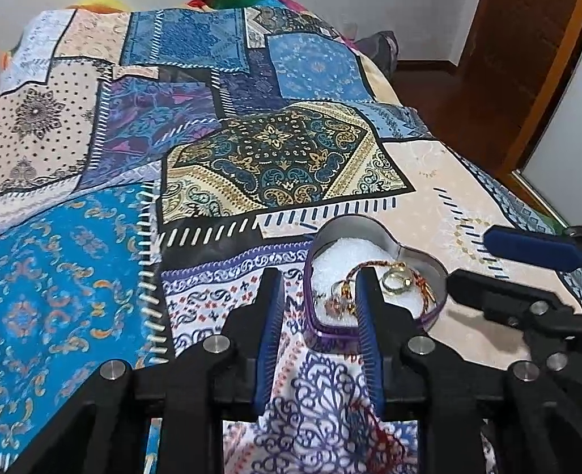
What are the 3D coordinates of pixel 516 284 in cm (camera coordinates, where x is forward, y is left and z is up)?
(12.2, -9.2, -2.3)

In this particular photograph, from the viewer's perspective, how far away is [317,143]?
0.34 m

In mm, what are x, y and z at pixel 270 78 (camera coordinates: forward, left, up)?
(600, 43, 291)

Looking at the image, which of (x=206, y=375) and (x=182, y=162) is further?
(x=182, y=162)

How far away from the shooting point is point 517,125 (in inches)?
61.20

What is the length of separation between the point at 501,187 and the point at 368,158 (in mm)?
178

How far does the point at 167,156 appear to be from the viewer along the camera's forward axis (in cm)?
34.4

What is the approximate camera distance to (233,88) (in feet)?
1.79

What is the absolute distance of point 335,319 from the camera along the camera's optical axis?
199 mm

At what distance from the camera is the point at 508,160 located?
117.2cm

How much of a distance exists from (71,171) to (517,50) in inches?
79.44

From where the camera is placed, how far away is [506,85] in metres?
1.54

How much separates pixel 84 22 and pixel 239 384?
2.486 ft

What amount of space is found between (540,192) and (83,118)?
1.44 m

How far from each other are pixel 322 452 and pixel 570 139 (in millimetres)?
1266

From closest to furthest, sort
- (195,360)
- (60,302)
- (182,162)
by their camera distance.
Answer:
(195,360) < (60,302) < (182,162)

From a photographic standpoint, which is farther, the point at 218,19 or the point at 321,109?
the point at 218,19

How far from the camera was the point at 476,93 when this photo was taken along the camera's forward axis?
1783mm

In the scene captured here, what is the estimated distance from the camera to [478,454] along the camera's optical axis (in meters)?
0.05

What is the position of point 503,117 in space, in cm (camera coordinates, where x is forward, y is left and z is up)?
(163.2, -120.8, 65.5)

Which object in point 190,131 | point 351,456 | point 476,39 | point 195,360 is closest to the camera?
point 195,360

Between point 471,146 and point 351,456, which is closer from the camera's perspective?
point 351,456

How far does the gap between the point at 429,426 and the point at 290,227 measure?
9.10 inches
